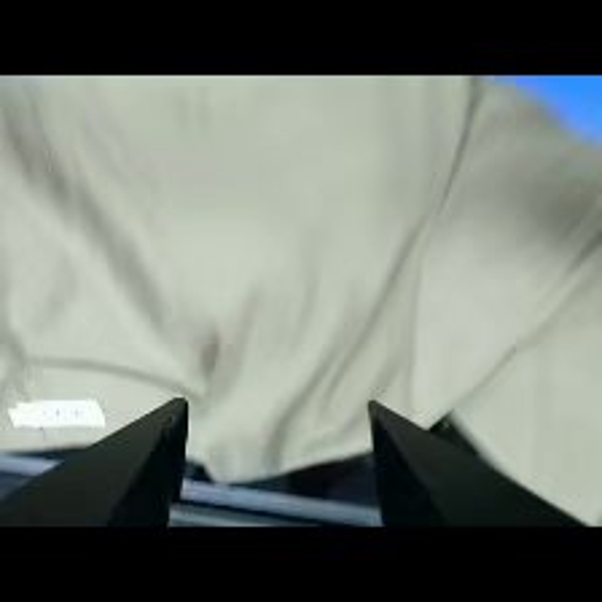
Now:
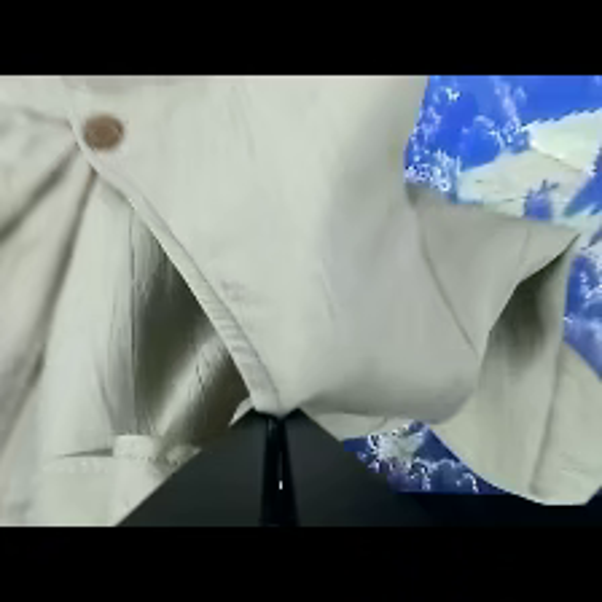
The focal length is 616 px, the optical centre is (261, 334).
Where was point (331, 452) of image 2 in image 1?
on the gripper
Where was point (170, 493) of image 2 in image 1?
on the gripper
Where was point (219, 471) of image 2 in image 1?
on the gripper
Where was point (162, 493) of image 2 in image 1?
on the gripper
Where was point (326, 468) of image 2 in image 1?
on the gripper
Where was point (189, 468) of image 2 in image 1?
on the gripper
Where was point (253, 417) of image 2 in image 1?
on the gripper
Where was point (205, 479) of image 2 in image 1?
on the gripper
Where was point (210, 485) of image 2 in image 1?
on the gripper
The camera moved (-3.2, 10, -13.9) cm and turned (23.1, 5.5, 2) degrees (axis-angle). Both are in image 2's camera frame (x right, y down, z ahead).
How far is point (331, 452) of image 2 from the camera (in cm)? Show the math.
Same point in image 1: it moves with the camera, so can't triangulate
Depth by eye ≈ 12.7 cm
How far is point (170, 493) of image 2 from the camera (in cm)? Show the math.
Same point in image 1: it moves with the camera, so can't triangulate
Depth by eye ≈ 10.9 cm
